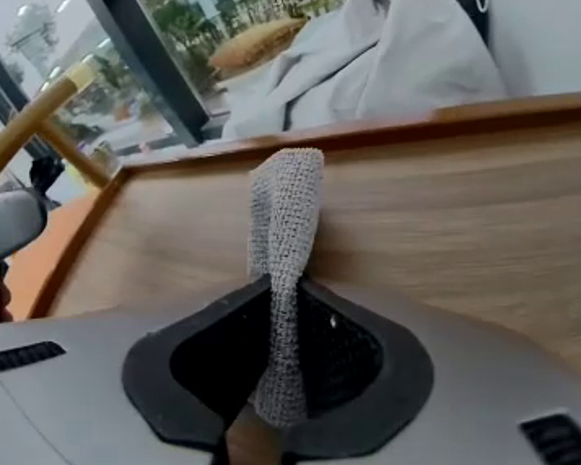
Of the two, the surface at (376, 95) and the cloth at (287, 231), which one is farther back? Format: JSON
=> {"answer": "surface at (376, 95)"}
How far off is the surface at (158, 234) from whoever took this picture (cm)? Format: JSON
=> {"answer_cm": 18.0}
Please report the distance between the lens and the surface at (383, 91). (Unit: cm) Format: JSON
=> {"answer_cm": 25.2}
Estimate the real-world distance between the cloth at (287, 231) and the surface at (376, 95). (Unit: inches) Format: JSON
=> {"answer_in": 9.7}
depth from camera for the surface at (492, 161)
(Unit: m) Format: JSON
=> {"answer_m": 0.101}
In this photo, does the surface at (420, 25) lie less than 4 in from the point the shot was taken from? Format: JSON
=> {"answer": false}
